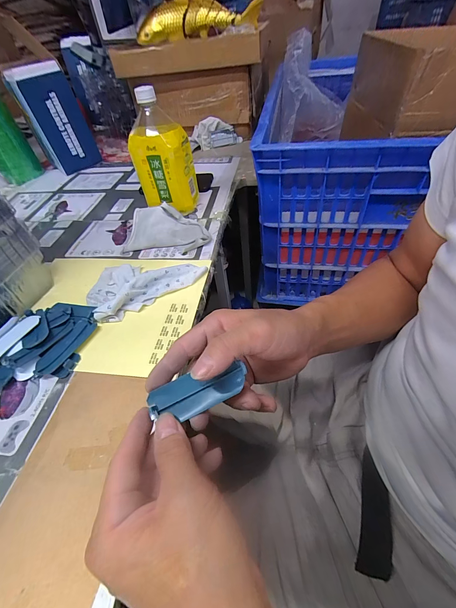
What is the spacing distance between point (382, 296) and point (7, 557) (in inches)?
17.12

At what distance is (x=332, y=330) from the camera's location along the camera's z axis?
0.954 feet

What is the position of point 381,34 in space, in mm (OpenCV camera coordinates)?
(376, -660, 665)

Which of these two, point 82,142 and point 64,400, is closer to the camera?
point 64,400

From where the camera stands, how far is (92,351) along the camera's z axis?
346 mm

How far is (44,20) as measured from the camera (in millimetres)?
793

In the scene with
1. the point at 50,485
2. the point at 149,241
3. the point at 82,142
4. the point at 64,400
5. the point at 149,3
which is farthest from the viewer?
the point at 82,142

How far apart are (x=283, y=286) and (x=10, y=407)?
64.2cm

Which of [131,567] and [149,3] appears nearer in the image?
[131,567]

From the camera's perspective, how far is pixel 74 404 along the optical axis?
0.300 meters

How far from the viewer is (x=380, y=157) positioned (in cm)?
47.4

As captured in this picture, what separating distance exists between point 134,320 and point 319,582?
1.219 feet

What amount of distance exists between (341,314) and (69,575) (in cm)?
32.5

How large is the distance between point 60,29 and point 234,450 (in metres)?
1.222

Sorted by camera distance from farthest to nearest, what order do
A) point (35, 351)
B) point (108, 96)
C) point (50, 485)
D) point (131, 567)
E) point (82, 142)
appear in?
point (108, 96), point (82, 142), point (35, 351), point (50, 485), point (131, 567)

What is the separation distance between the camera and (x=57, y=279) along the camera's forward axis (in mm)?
457

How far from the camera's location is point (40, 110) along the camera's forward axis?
0.645 metres

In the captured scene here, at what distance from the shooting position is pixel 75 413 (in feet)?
0.959

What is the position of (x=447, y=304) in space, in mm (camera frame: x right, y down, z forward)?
(184, 0, 227)

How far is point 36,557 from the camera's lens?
0.715ft

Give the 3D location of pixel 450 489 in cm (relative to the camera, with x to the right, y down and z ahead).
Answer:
(19.6, 16.3, 23.9)

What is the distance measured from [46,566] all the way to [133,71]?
928 millimetres

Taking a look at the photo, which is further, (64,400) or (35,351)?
(35,351)
